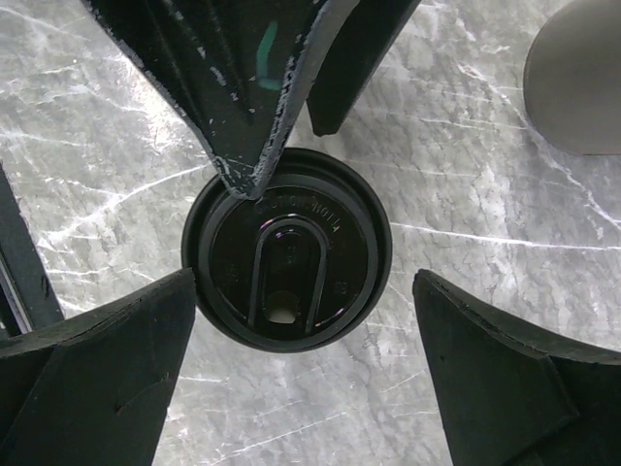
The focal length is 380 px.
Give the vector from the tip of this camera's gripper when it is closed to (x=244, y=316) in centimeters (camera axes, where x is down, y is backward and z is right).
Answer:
(1.5, -0.1, -2.4)

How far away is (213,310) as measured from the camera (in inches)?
5.95

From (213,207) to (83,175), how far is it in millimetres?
149

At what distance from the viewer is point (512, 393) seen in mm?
74

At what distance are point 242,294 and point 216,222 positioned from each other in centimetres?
3.0

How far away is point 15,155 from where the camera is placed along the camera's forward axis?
23.8 cm

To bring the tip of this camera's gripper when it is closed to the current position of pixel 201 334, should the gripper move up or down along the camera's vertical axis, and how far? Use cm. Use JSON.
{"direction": "down", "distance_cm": 5.5}

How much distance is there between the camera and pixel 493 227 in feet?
0.90

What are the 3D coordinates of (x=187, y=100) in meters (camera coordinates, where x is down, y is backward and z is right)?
(-0.038, -0.111, -0.038)

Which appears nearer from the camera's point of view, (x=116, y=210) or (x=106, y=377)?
(x=106, y=377)

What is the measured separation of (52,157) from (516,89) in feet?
1.01

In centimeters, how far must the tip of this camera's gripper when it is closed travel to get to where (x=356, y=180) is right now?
4.6

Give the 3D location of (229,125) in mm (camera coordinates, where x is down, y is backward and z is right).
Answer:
(-31, -112, -26)

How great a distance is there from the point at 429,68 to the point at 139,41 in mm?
204

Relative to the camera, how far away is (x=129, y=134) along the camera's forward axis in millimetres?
241

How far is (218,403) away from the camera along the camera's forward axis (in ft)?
0.92

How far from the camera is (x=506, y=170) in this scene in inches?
10.58

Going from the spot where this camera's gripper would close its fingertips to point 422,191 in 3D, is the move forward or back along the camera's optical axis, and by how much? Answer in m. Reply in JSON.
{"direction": "forward", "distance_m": 0.117}

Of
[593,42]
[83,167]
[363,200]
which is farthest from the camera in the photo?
[83,167]

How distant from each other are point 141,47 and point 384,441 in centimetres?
30.8

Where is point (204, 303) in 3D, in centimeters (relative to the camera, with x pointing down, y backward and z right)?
(2.9, -15.1, -4.5)

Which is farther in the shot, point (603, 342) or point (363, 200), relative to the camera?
point (603, 342)

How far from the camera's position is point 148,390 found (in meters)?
0.11

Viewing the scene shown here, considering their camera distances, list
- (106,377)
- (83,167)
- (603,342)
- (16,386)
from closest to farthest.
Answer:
(16,386)
(106,377)
(83,167)
(603,342)

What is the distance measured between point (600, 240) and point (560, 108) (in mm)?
115

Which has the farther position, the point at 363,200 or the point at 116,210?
the point at 116,210

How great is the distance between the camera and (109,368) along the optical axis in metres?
0.09
